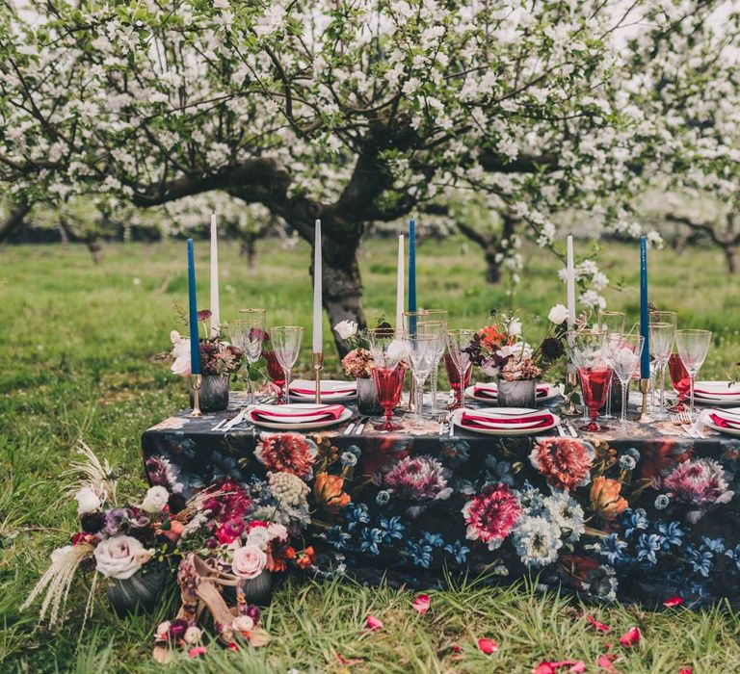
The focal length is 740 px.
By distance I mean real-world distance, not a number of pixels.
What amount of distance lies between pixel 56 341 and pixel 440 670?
8.12m

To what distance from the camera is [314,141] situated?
17.7 ft

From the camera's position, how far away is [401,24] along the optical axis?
4.33m

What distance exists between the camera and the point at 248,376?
3.65 metres

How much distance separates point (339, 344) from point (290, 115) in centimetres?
231

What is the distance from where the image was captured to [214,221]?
352 centimetres

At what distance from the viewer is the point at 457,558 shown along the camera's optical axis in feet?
11.0

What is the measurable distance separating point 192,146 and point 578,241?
28.8 meters

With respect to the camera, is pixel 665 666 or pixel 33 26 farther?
pixel 33 26

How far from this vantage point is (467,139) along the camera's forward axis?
5848mm

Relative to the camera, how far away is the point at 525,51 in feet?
16.7

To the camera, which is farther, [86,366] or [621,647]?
[86,366]

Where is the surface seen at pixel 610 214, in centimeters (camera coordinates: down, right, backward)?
(-108, 212, -652)

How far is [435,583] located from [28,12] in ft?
17.9

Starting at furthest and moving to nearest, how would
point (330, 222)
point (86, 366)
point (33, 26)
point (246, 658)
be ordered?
point (86, 366) → point (330, 222) → point (33, 26) → point (246, 658)

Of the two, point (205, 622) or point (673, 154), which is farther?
point (673, 154)

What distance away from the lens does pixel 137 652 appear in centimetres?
305

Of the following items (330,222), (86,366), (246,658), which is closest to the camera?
(246,658)

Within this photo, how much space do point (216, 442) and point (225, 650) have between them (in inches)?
34.2

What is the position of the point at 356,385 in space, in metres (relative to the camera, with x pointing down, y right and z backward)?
(0.25, -0.07, -3.76)

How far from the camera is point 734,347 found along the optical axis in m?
8.71

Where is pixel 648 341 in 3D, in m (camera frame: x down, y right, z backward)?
(0.02, 1.23, -3.27)

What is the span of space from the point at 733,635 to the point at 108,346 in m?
7.76
